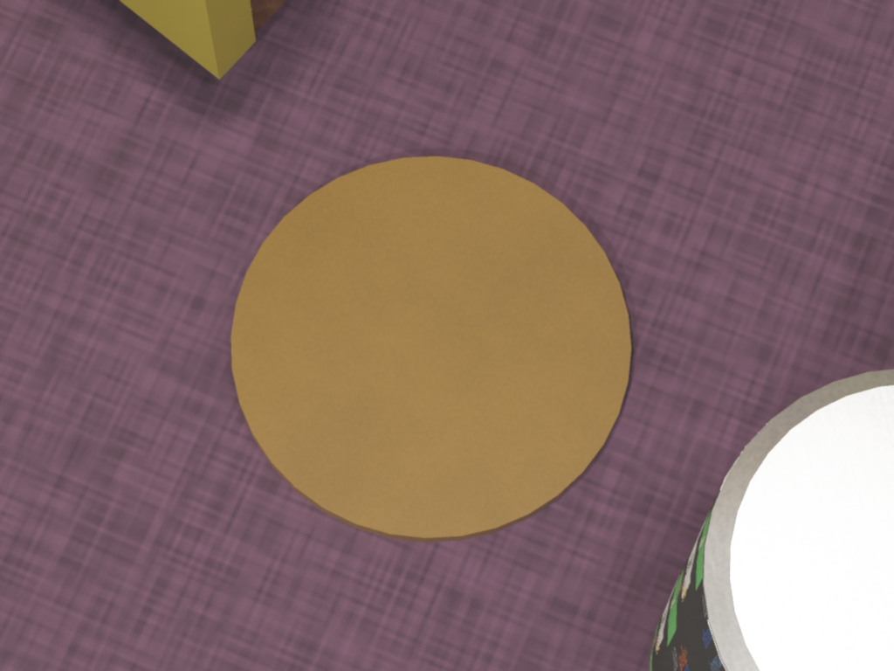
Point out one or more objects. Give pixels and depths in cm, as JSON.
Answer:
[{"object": "coaster", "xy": [430, 349], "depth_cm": 53.8}]

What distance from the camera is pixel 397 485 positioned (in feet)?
1.735

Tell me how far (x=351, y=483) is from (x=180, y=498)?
0.120ft

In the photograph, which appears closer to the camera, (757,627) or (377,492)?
(757,627)

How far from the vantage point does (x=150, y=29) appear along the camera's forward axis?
56.5 cm

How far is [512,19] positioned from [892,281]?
104 mm

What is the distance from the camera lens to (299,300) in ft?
1.776

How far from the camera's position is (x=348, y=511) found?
0.527 meters

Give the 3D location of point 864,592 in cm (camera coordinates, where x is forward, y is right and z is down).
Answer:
(41.5, 6.9, 4.3)

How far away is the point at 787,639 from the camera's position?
1.353ft

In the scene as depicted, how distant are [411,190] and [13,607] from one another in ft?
0.408

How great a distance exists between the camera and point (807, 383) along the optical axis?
0.541 m

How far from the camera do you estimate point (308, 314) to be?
0.540 metres

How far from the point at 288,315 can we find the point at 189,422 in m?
0.031

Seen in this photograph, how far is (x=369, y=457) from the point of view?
0.531 metres

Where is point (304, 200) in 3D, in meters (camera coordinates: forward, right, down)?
(0.548, -0.031, -0.030)

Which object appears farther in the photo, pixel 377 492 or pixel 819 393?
pixel 377 492
